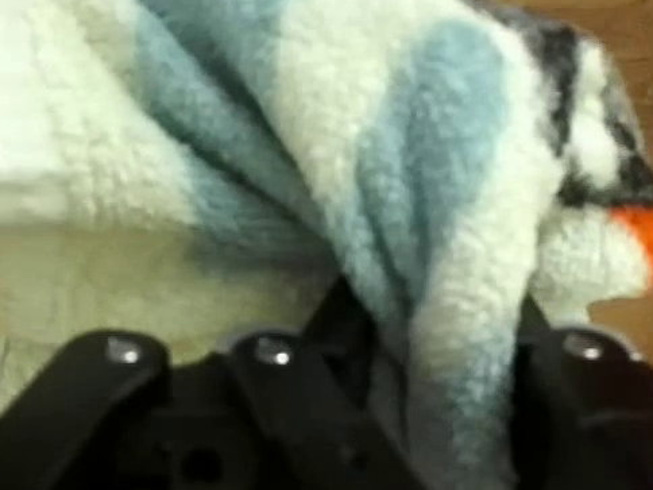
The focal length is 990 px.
the towel at [211, 93] camera range: 15.0 centimeters
camera-to-spot at [538, 370] distance: 13.0 centimeters
which nearer the spot at [54, 53] or the spot at [285, 379]: the spot at [285, 379]
measured distance the towel at [211, 93] to the spot at [51, 118]: 2.4 centimeters
